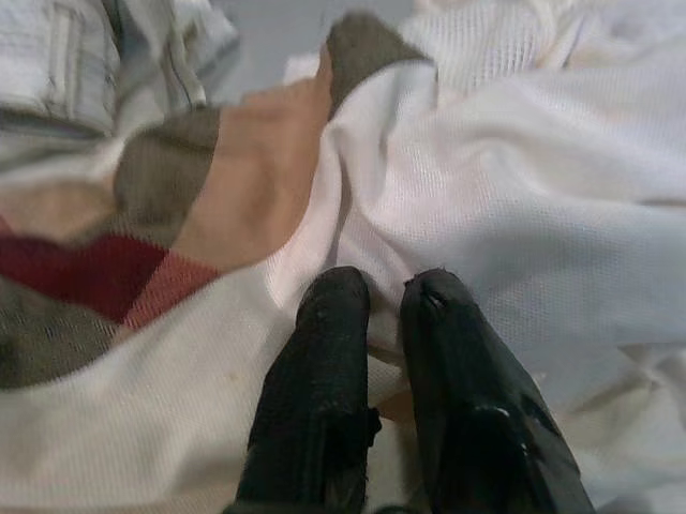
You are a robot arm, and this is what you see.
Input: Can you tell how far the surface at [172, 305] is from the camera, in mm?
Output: 106 millimeters
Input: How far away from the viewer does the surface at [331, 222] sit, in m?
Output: 0.109 meters
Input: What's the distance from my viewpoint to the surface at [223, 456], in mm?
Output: 87 millimeters
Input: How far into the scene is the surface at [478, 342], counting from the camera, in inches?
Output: 2.8 inches
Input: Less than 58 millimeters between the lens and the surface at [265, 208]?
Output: No
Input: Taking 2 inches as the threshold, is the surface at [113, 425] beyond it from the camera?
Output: Yes
